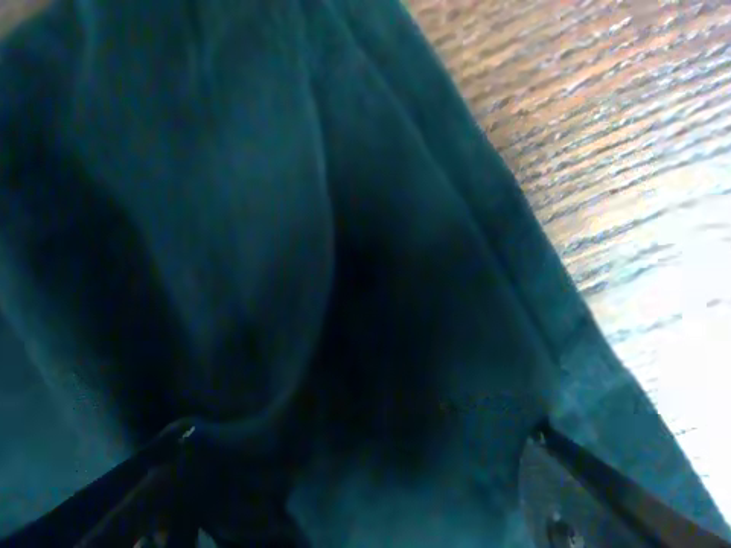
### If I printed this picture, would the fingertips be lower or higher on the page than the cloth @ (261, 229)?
lower

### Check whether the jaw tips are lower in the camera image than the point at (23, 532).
no

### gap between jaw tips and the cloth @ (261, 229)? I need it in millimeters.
48 mm

